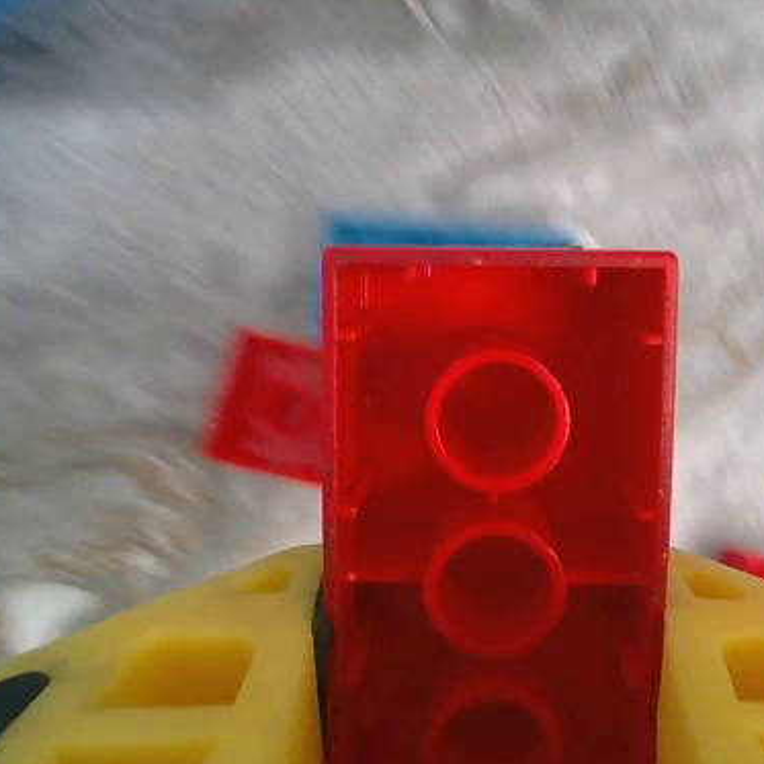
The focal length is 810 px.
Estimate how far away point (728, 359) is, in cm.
22.3
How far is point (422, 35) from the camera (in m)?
0.235
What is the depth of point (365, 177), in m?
0.225
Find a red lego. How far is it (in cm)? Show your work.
Location: (498, 384)
Opposite edges: (326, 516), (666, 516)
Size in pixels = 666 − 326 = 340 px
True size ≈ 3.1 cm
Depth = focal length × true size ÷ size in pixels = 810 × 3.1 ÷ 340 = 7.4 cm
